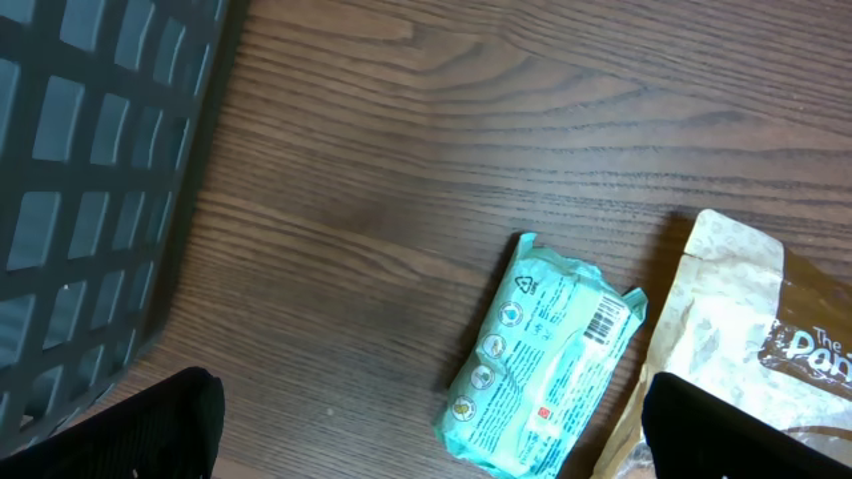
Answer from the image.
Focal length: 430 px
Query: how far do the fingers have to go forward to get to the beige bag at x=752, y=333
(Unit: centimeters) No need to be exact. Don't use digits.
Result: nine centimetres
Query: Depth of the teal packet at x=561, y=325 from the viewer (centimeters)? No need to be exact. Don't use digits.
Result: twenty-three centimetres
Query: You're trying to reach the teal packet at x=561, y=325. Move left or right?
Result: right
Query: left or right to line up w/ the beige bag at x=752, y=333?
Result: right
